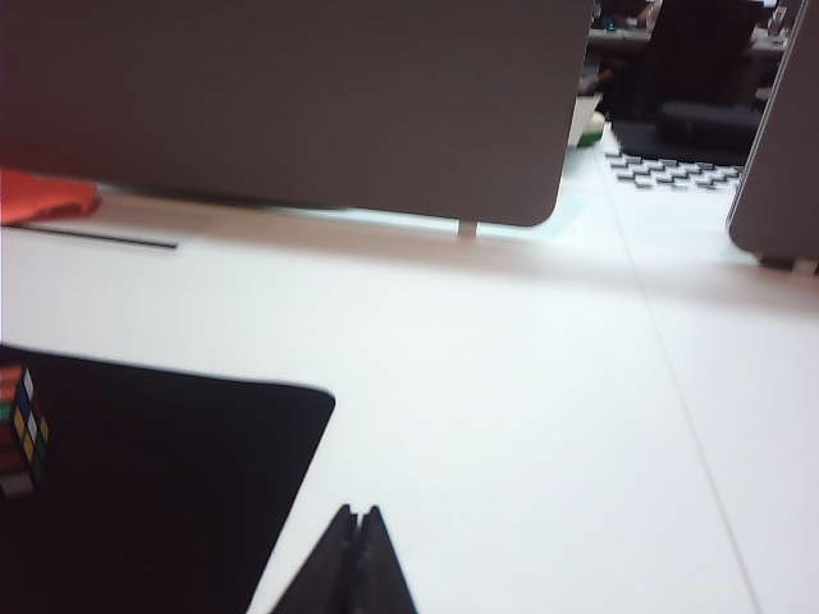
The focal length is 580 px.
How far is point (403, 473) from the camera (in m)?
0.39
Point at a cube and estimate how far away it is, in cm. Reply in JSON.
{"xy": [23, 425], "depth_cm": 34.6}
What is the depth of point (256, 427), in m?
0.42
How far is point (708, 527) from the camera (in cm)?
36.7
